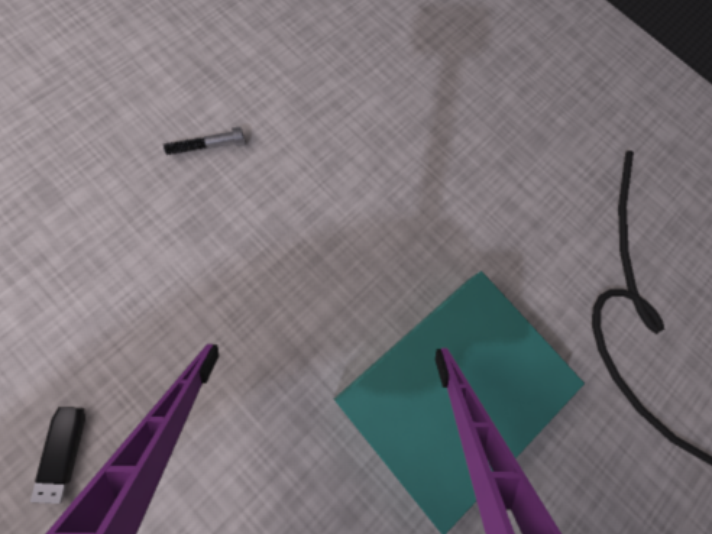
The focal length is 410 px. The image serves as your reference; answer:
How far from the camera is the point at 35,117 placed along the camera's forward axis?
0.851 ft

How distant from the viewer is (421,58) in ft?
0.99

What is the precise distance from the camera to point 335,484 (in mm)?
221

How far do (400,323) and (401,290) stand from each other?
0.068 ft

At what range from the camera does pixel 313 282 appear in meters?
0.25

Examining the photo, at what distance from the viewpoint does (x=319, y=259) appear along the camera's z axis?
0.832 feet

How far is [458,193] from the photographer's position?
0.904 ft

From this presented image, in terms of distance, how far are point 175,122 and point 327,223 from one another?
12.3cm

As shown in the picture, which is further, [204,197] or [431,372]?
[204,197]

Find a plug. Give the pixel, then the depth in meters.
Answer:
[58,455], 0.205 meters

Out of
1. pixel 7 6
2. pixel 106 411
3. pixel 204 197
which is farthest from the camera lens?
pixel 7 6

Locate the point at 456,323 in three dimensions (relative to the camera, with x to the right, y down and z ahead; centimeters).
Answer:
(5.7, 3.2, 22.9)

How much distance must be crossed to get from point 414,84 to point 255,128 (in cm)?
11.9

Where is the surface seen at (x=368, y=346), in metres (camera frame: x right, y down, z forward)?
(0.007, 0.048, 0.243)

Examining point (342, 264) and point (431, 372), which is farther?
point (342, 264)

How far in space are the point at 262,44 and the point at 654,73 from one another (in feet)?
1.00

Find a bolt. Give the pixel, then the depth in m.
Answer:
[206,142], 0.257 m

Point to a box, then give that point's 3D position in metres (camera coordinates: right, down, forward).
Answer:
[423, 411], at (0.036, 0.077, 0.215)

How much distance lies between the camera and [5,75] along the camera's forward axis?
0.869 ft

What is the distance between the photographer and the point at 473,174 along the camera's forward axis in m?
0.28
